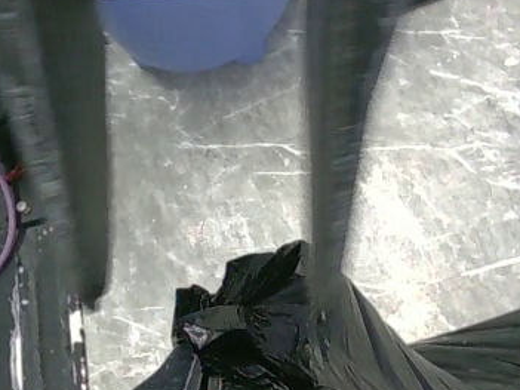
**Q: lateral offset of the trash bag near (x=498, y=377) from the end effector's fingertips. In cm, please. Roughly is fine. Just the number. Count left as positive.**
-20

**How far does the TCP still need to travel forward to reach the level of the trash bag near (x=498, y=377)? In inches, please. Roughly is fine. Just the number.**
5

